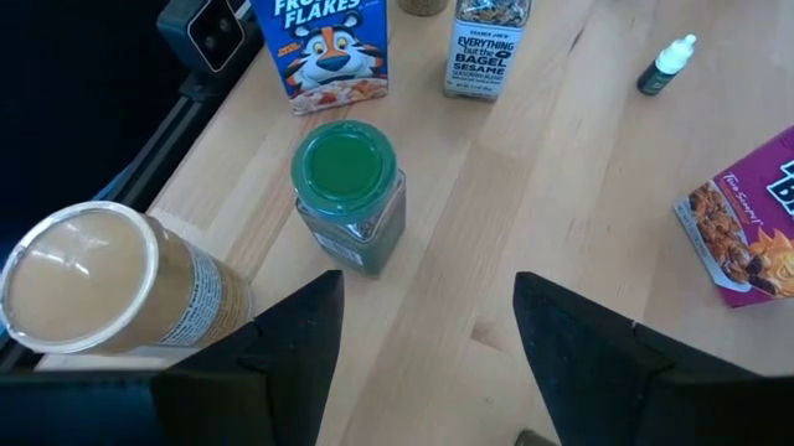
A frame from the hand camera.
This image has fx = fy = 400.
**Question:** Does the ray from the fingers go within 0.02 m of the green-lidded jar near column 349, row 177? True or false?
**Answer:** False

**Question:** I'm aiming for the pink Raisin Bran box near column 735, row 212: left or right from here?
**Answer:** right

**Question:** In the end effector's frame, what displacement reaches the small dropper bottle near column 668, row 63 (metres)?
**Answer:** 0.179 right, then 0.061 up, then 0.203 forward

**Question:** From the fingertips, how far forward (along the gripper axis) is the pink Raisin Bran box near column 735, row 212 (metres)? Leave out the unit.
**Answer:** 0.117

**Question:** What's the forward offset of the green-lidded jar near column 349, row 177 from the fingertips along the tool axis (metres)? Leave out the unit.
**Answer:** 0.066

